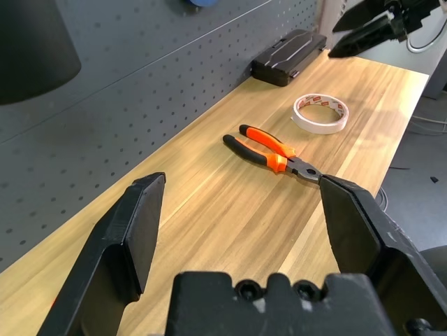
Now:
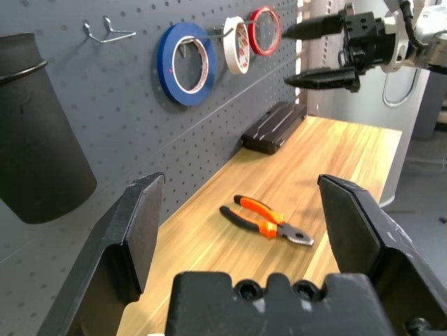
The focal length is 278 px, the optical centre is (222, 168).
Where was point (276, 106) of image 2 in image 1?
[293, 33]
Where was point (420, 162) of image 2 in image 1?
[424, 120]
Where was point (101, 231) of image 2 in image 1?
on the gripper
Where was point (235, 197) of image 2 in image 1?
[241, 126]
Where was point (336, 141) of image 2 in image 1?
[355, 78]
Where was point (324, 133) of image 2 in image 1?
[343, 69]
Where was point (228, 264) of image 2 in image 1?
[229, 196]
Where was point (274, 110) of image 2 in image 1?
[290, 38]
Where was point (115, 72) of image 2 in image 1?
out of view
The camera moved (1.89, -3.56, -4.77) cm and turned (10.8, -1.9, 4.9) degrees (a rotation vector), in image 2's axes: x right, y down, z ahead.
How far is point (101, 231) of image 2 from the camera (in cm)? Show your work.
Same point in image 1: it moves with the camera, so can't triangulate
Depth by eye ≈ 8.5 cm
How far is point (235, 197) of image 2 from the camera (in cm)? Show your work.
Same point in image 1: (241, 126)
Lens distortion: small
With the camera's turn undone = (241, 126) rotated by (-10.8, 1.9, -4.9) degrees = (249, 177)
Parallax in y = 177 − 197 = -20 px
Pixels from centre = 177 − 168 = 9 px
Depth = (focal length × move down − pixels from centre × move ahead) ÷ parallax = (278 × (-3.56) − 9 × (-4.77)) ÷ (-20) = (-989.68 − (-42.93)) ÷ (-20) = -946.75 ÷ (-20) = 47.3 cm
